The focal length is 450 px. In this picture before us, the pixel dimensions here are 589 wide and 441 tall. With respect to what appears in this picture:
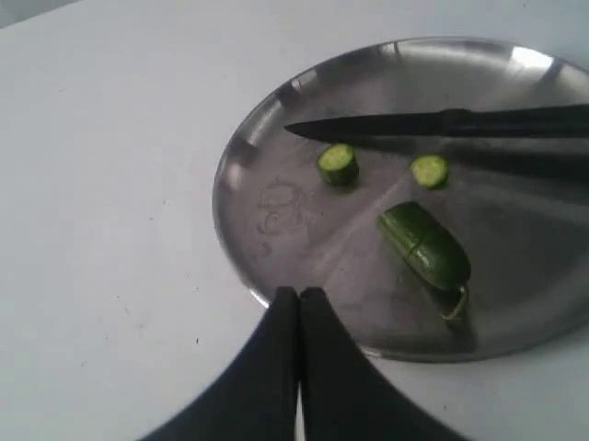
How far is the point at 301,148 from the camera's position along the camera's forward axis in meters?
0.314

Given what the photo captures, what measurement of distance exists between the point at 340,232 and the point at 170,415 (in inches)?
4.94

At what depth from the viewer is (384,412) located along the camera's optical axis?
65 mm

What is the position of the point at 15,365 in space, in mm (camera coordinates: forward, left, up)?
(248, 151, -90)

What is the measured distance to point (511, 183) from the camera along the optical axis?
0.257 metres

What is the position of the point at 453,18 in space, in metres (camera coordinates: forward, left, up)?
(0.386, -0.135, 0.153)

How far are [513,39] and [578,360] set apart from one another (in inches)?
9.82

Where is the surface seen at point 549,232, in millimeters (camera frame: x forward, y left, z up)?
(230, -129, -16)

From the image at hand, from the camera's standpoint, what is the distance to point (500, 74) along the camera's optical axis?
0.319 metres

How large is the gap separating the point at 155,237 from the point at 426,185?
17.1cm

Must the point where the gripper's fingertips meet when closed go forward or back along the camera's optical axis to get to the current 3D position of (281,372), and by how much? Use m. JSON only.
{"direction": "back", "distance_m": 0.042}

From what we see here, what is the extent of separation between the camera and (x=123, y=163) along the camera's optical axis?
0.351m

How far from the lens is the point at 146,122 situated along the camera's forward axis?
15.14 inches

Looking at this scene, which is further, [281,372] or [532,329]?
[532,329]

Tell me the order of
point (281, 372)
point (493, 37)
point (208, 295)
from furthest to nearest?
point (493, 37) > point (208, 295) > point (281, 372)

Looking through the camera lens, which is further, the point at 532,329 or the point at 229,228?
the point at 229,228

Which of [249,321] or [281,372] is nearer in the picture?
[281,372]

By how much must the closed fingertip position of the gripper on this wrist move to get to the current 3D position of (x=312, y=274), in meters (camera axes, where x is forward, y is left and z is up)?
(0.124, -0.009, -0.008)

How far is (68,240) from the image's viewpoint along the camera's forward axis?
1.006 ft

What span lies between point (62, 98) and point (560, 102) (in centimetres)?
42.8

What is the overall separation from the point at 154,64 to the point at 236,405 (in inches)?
17.47

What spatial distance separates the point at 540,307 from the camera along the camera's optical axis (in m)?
0.205

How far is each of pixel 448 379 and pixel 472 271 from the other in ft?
0.186

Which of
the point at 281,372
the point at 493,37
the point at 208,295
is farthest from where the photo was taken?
the point at 493,37

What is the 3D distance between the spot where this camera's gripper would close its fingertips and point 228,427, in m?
0.059

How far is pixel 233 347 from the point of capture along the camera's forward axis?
22.6 centimetres

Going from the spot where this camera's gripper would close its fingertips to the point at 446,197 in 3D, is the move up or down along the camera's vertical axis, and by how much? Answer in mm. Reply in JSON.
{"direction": "up", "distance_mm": 33}
